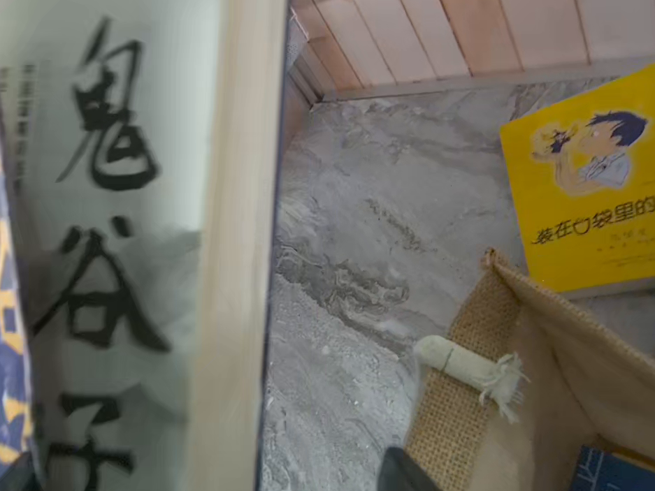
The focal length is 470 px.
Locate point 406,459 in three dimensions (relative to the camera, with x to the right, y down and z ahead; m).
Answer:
(0.014, 0.039, 0.101)

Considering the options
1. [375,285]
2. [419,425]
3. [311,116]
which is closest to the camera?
[419,425]

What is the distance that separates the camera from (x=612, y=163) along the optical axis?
1.675ft

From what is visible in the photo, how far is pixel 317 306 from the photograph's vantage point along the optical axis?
61.6cm

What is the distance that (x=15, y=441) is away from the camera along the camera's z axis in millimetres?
92

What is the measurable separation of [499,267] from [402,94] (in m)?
0.548

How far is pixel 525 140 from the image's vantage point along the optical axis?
22.45 inches

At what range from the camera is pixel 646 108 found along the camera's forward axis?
520mm

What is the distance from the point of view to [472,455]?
0.250 metres

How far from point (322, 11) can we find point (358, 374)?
0.522m

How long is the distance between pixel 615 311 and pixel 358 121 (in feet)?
1.450

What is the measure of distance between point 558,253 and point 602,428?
162 millimetres

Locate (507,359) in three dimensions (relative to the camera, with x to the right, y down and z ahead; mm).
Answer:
(81, 49, 256)

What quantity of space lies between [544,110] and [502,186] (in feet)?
0.294

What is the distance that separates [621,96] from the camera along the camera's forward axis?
1.770 ft

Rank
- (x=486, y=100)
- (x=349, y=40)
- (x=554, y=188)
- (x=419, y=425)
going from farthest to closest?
1. (x=349, y=40)
2. (x=486, y=100)
3. (x=554, y=188)
4. (x=419, y=425)

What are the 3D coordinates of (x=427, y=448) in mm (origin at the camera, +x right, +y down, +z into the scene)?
(43, 89, 247)

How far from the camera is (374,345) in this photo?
548 millimetres

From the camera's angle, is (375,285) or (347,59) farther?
(347,59)

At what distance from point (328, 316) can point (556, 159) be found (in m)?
0.286

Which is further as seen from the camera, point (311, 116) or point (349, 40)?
point (311, 116)

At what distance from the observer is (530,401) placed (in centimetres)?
27.7

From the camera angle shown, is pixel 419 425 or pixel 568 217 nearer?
pixel 419 425
